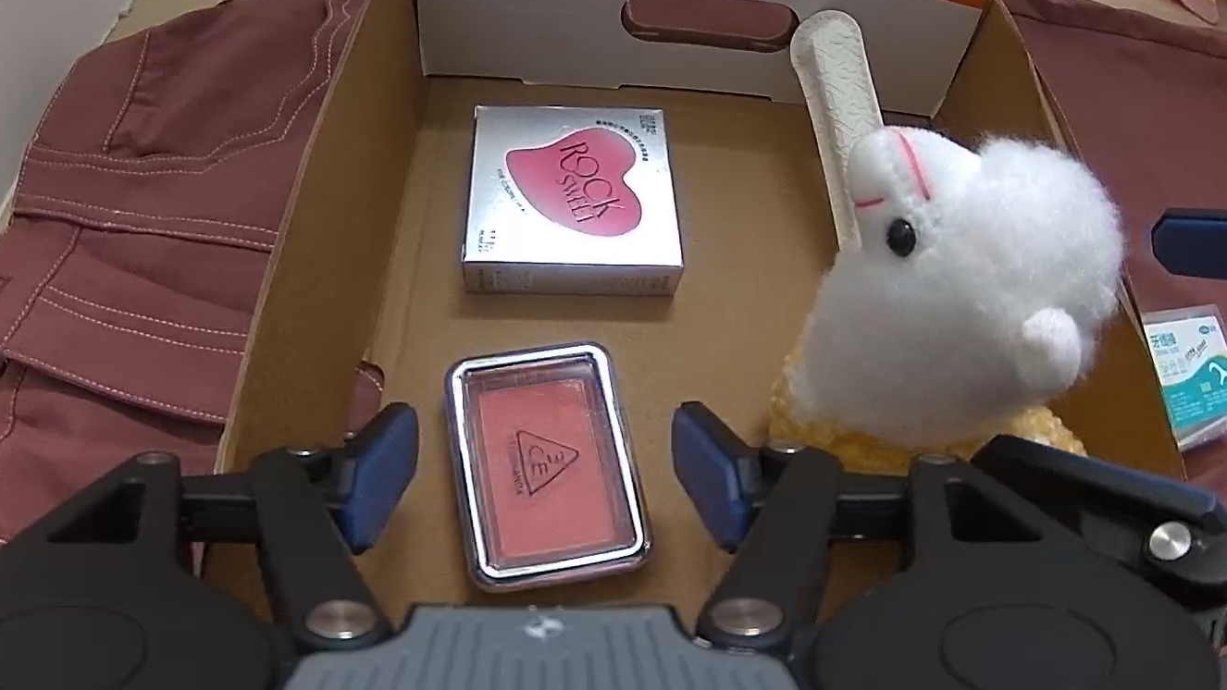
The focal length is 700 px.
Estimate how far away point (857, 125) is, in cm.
21.8
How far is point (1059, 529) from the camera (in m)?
0.063
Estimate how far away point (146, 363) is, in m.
0.195
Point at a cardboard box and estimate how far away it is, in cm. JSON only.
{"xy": [330, 217], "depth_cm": 17.6}
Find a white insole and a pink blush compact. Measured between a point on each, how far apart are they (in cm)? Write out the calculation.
White insole: at (835, 88), depth: about 22.2 cm
Pink blush compact: at (548, 490), depth: about 17.6 cm
Difference across the image: about 15.5 cm
Depth difference = 22.2 - 17.6 = 4.6 cm
Total distance = sqrt(difference across the image^2 + depth difference^2) = sqrt(15.5^2 + 4.6^2) = 16.2 cm
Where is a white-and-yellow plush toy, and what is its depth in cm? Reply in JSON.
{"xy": [969, 291], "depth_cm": 10.4}
